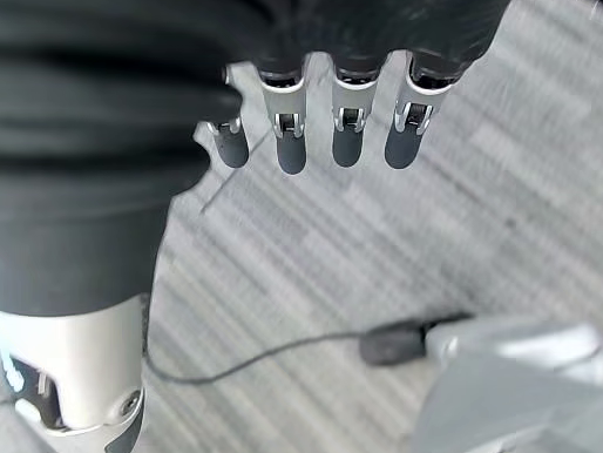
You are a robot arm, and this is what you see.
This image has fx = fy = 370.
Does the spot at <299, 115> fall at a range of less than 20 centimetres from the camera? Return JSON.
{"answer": true}
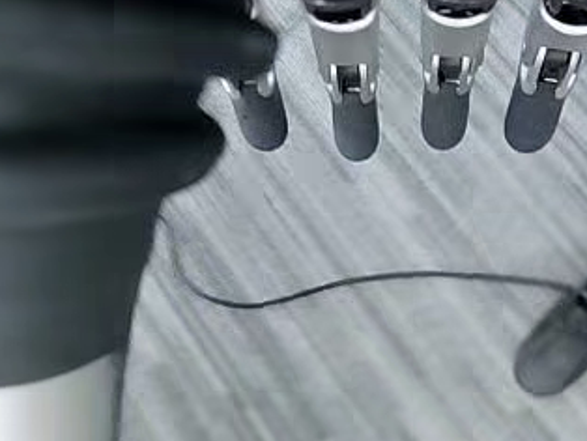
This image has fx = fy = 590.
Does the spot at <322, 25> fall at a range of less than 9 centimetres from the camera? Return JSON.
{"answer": false}
